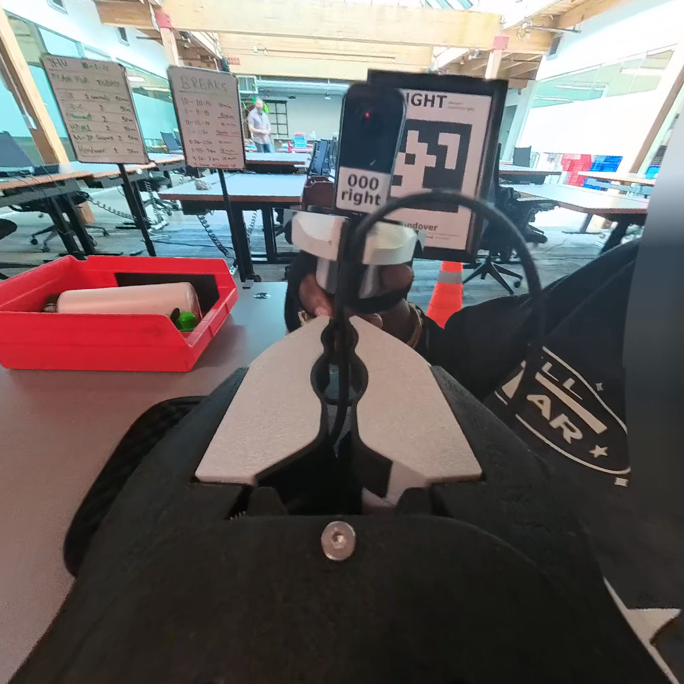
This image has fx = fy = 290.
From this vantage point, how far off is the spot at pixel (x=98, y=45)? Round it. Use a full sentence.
The camera sees the spot at pixel (x=98, y=45) at a depth of 477 centimeters.
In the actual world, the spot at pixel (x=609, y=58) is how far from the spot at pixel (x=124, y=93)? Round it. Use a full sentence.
The Euclidean distance from the spot at pixel (x=609, y=58) to the spot at pixel (x=124, y=93) measures 656 centimeters.
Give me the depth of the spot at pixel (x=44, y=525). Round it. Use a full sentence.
The camera is separated from the spot at pixel (x=44, y=525) by 25 centimeters.
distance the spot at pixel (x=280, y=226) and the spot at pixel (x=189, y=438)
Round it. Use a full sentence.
The actual distance between the spot at pixel (x=280, y=226) and the spot at pixel (x=189, y=438) is close to 355 centimeters.
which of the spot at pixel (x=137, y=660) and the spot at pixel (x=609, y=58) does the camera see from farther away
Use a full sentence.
Of the spot at pixel (x=137, y=660) and the spot at pixel (x=609, y=58), the more distant from the viewpoint is the spot at pixel (x=609, y=58).
